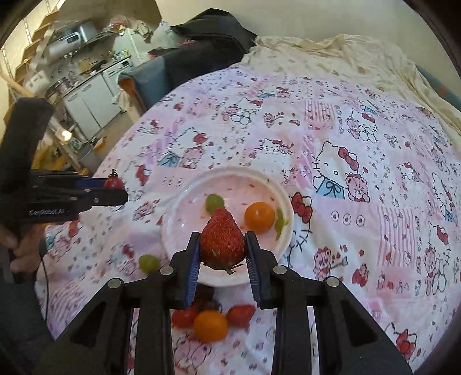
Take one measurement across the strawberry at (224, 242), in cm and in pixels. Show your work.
Actual size ≈ 3.4 cm
Edges: (210, 267), (236, 222)
Apparent size = √((236 − 210)² + (267 − 222)²) = 52 px
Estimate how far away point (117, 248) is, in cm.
25.9
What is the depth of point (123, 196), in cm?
17.3
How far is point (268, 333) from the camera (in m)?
0.16
